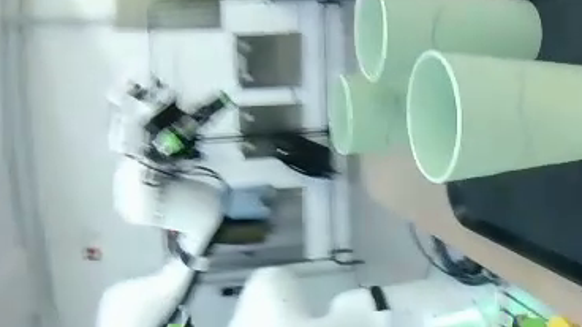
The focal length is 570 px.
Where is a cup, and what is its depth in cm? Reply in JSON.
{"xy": [486, 116], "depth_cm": 34.0}
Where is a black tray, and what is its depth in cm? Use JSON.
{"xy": [573, 218], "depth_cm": 47.8}
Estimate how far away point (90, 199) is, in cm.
393.3
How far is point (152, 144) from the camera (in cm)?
80.9
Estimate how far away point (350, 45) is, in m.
4.26
